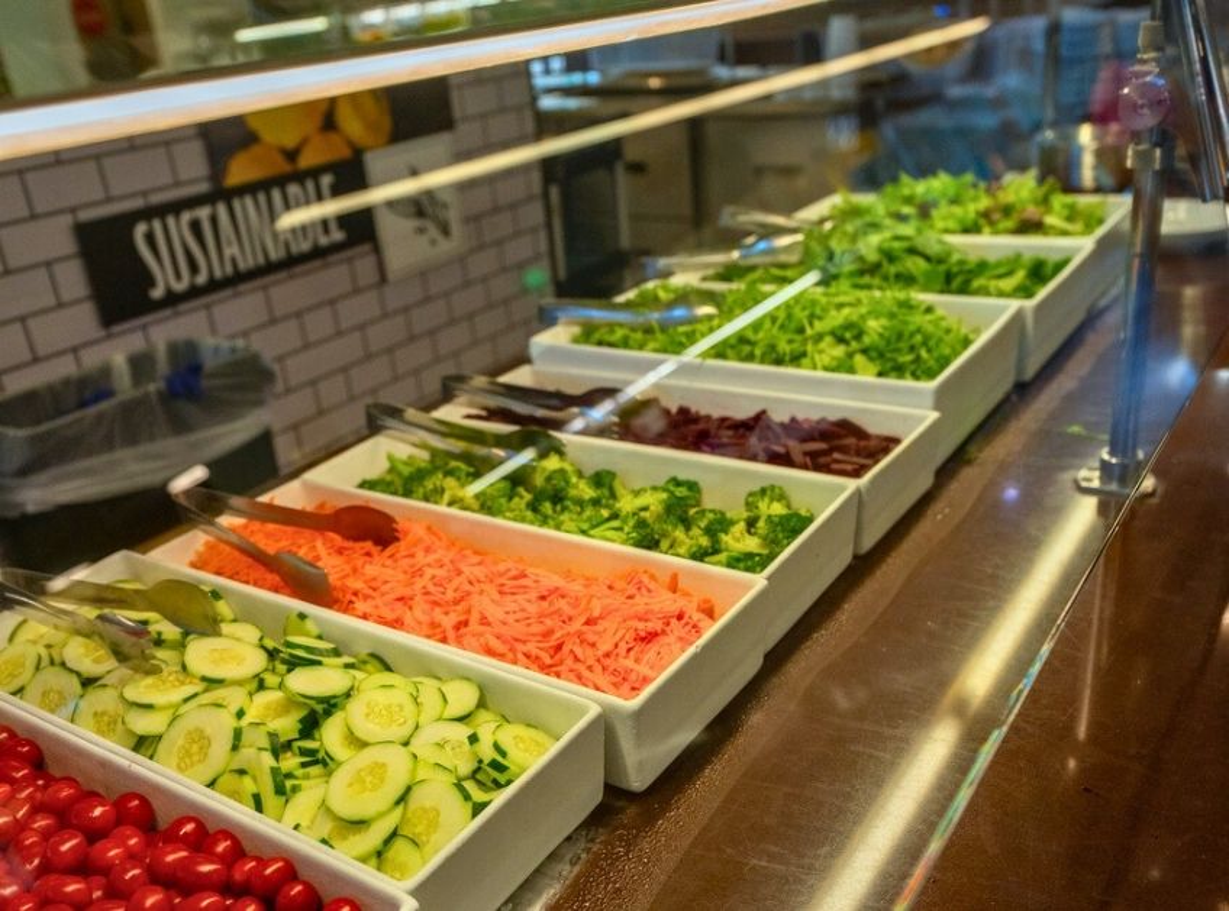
The offset in depth of the spot at (550, 359) relative to the white serving container @ (626, 721) is 0.65 meters.
The offset in depth of the metal serving tongs @ (461, 435) relative to the sliced cucumber @ (370, 782) is 0.47 meters.
The offset in depth of the spot at (871, 248) relative to the spot at (264, 624) is 0.67 meters.
The z-distance from the camera to the spot at (134, 697) is 1.22 meters.
The 3D distance between the white serving container @ (626, 721) and the sliced cucumber @ (370, 782) comes to 0.18 meters.
The 3D distance between the spot at (134, 697) and the metal serving tongs @ (461, 435) comes to 0.47 meters.
